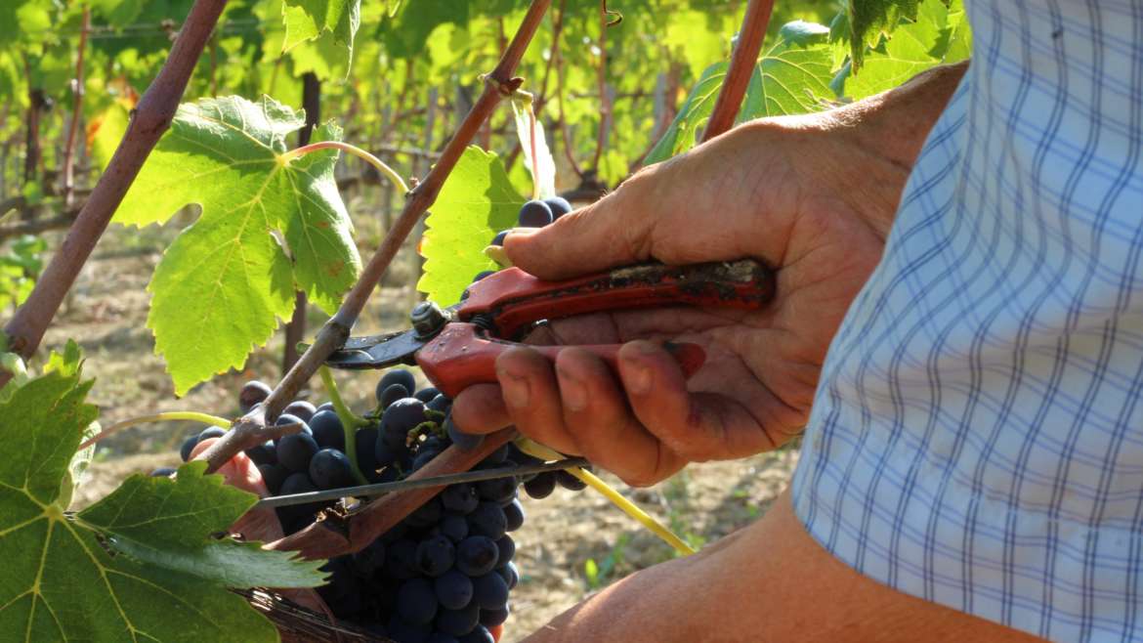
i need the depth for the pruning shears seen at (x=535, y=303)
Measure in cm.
about 80.7 centimetres
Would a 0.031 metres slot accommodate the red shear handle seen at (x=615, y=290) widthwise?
yep
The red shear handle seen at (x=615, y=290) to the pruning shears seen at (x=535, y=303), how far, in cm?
about 3.5 centimetres
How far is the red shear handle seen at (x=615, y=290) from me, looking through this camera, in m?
about 0.800 metres
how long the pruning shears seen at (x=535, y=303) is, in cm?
about 18.9 centimetres
